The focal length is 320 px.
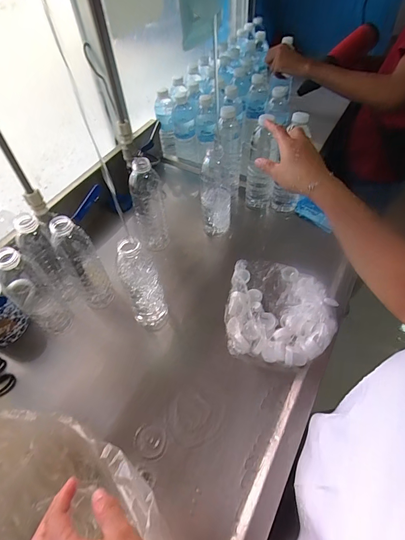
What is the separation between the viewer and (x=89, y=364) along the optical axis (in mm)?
719

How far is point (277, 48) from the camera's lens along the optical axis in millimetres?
831

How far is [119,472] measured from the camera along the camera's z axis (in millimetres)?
411

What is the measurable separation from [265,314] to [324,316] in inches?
3.92

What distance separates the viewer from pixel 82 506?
413 mm

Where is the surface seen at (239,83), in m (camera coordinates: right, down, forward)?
(0.105, -0.532, 0.915)

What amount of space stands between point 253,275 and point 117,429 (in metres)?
0.372

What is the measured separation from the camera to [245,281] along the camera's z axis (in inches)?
25.31

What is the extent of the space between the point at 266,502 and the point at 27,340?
496mm

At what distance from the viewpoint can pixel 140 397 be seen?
51.6cm

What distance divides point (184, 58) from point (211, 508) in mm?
1186

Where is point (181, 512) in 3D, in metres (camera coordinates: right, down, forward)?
(-0.028, 0.328, 0.433)

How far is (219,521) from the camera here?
0.424 meters

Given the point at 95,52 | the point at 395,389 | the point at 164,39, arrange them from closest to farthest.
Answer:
1. the point at 395,389
2. the point at 95,52
3. the point at 164,39

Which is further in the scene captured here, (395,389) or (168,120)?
(168,120)

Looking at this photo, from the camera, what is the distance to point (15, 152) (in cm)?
67.5

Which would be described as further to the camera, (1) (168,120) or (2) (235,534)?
(1) (168,120)

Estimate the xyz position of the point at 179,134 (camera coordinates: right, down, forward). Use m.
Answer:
(-0.063, -0.372, 0.880)

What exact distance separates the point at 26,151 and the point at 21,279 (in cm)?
29.3

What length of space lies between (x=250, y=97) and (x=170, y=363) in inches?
29.41

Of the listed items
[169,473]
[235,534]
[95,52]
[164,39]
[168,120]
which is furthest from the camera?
[164,39]

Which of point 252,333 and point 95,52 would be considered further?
point 95,52

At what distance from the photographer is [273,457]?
0.457 metres
